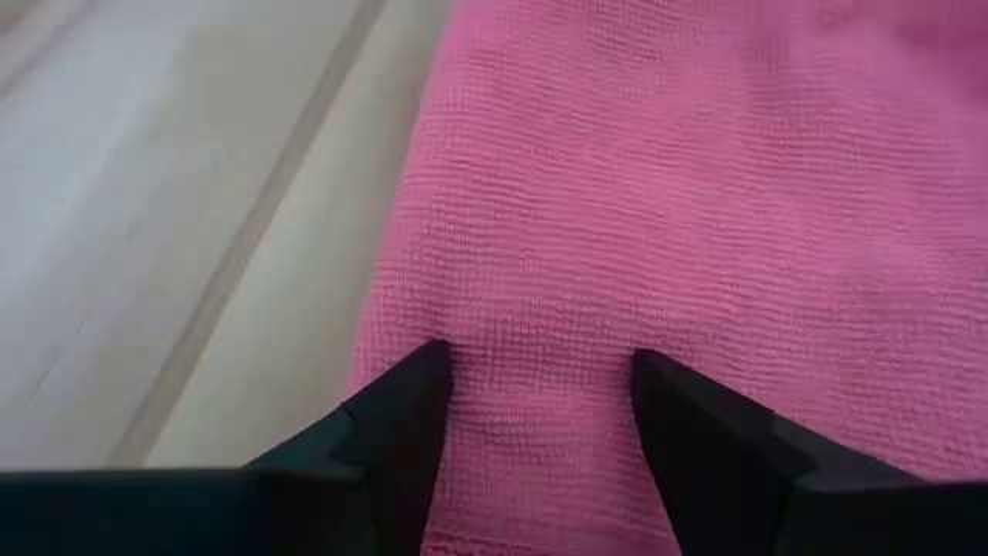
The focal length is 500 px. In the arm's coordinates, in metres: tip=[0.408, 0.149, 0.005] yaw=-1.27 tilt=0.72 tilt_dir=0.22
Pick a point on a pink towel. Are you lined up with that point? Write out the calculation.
Pink towel: pixel (695, 187)
Spot straight below the gripper: (544, 365)
Offset right in the image ≈ 0.039 m
Offset up in the image ≈ 0.044 m
Image right, in the arm's axes = (cos(yaw), sin(yaw)) = (cos(-1.27), sin(-1.27)) = (0.296, -0.955)
Image up, in the arm's axes = (-sin(yaw), cos(yaw)) = (0.955, 0.296)
Move = offset right × image right + offset up × image up = 0.039 × (0.296, -0.955) + 0.044 × (0.955, 0.296) = (0.054, -0.024) m
Goal = tip + move = (0.408, 0.149) + (0.054, -0.024) = (0.462, 0.125) m
Length of the move = √(0.054² + (-0.024)²) = 0.059 m
Lined up (within 0.02 m)? 0.059 ≥ 0.02, so no
